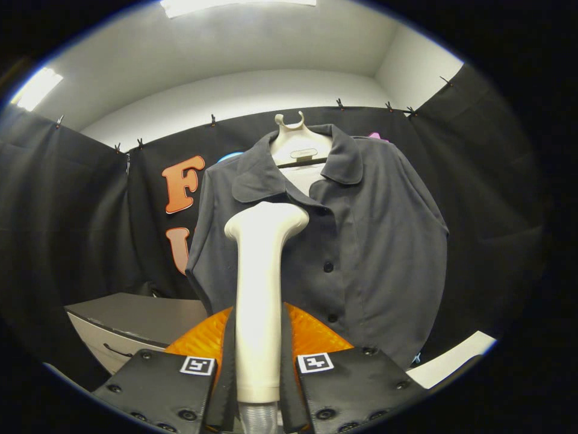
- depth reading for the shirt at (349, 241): 0.322 metres
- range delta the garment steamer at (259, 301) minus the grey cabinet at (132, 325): -0.206 metres
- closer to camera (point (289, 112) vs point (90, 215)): Point (90, 215)
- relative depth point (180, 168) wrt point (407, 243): 0.824 metres
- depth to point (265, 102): 1.359 metres
